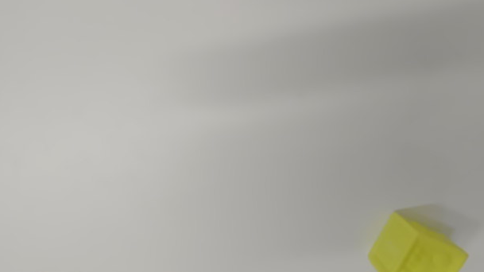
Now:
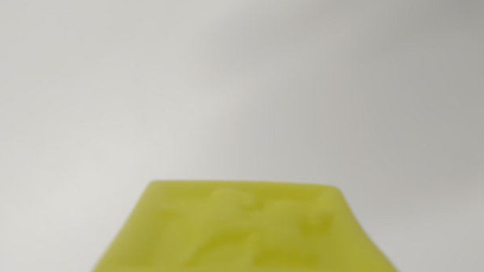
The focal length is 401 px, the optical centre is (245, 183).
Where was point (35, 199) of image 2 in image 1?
[196, 227]
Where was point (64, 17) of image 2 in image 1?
[306, 96]
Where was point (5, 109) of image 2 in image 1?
[215, 145]
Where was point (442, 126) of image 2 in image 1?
out of view
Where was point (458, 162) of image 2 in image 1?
out of view
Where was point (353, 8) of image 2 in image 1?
out of view
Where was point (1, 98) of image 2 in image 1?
[216, 135]
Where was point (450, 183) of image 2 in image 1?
out of view
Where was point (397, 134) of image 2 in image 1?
out of view
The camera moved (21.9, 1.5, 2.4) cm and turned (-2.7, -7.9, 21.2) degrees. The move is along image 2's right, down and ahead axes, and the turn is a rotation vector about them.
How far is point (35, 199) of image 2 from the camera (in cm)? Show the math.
Match in image 1: (196, 227)
Lens distortion: small
With the camera's turn undone = (196, 227) rotated by (2.7, 7.9, -21.2) degrees = (266, 213)
Shift in x = 266 − 35 = 231 px
Pixels from centre = 266 − 245 = 21 px
Depth = (focal length × move right − pixels from centre × move ahead) ÷ shift = (401 × 21.9 − 21 × 2.4) ÷ 231 = (8781.9 − 50.4) ÷ 231 = 8731.5 ÷ 231 = 37.8 cm
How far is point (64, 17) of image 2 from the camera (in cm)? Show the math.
Match in image 1: (306, 96)
Lens distortion: small
With the camera's turn undone = (306, 96) rotated by (2.7, 7.9, -21.2) degrees = (323, 47)
Shift in x = 323 − 64 = 259 px
Pixels from centre = 323 − 245 = 78 px
Depth = (focal length × move right − pixels from centre × move ahead) ÷ shift = (401 × 21.9 − 78 × 2.4) ÷ 259 = (8781.9 − 187.2) ÷ 259 = 8594.7 ÷ 259 = 33.2 cm
